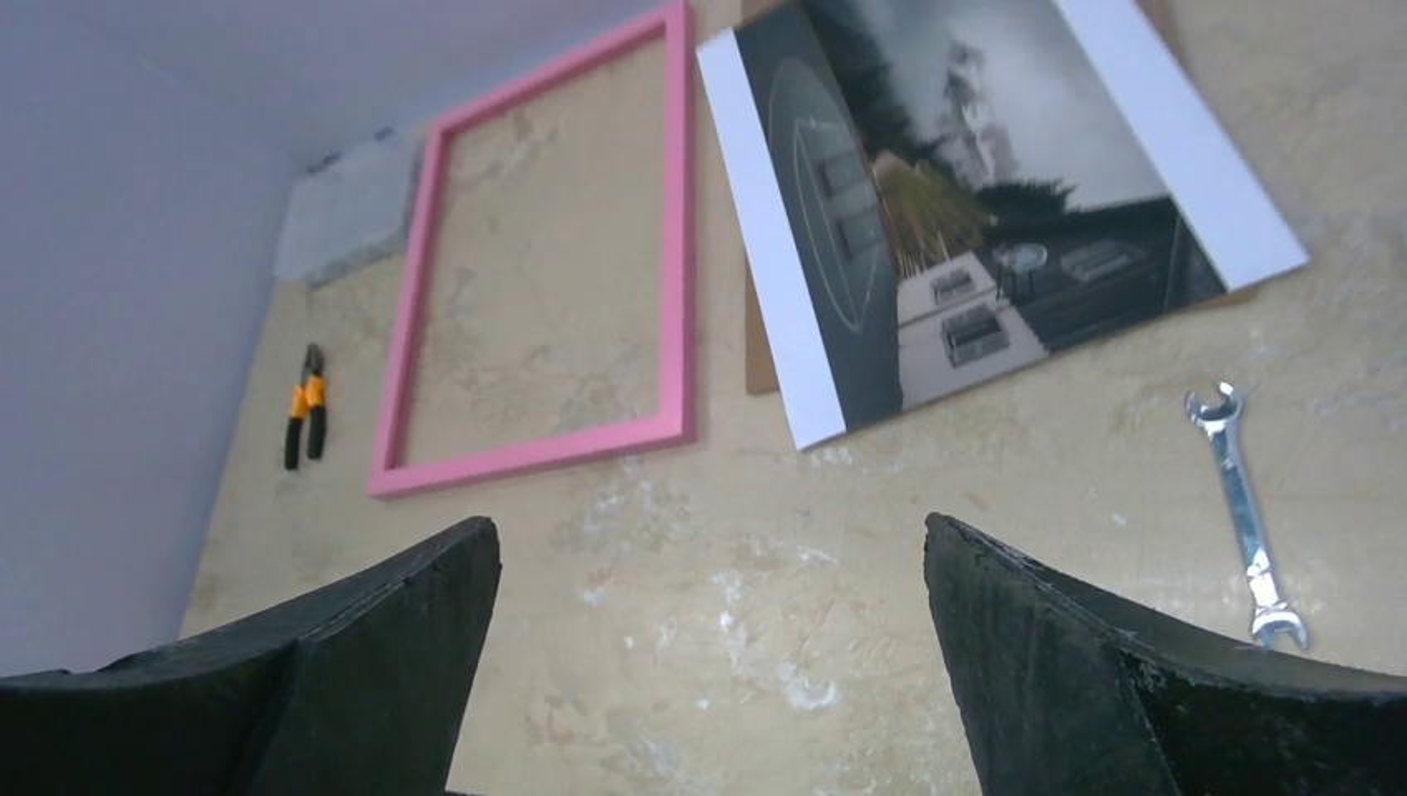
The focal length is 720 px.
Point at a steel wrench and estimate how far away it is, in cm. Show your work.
Location: (1213, 418)
Edge pixels: (1216, 407), (1277, 631)
Size in the image = sqrt((1277 - 1216)^2 + (631 - 407)^2) = 232 px
Real size: about 11.2 cm
Distance = focal length * real size / size in the image = 720 * 11.2 / 232 = 34.8 cm
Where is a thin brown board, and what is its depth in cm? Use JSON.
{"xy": [759, 382], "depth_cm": 51.3}
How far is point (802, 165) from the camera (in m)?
0.556
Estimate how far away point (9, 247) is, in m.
0.692
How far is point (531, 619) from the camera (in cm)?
54.5
